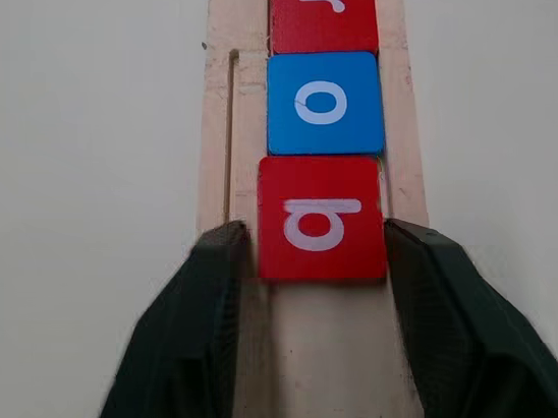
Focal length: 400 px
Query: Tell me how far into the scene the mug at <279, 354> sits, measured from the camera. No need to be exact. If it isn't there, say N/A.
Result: N/A
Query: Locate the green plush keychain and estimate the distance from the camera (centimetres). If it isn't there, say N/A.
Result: N/A
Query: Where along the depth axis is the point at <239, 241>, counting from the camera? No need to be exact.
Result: 10 cm
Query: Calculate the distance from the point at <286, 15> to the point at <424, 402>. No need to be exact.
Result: 10 cm
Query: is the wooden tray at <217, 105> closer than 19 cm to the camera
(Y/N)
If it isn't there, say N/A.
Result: Y
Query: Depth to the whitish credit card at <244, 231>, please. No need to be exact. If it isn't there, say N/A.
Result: N/A
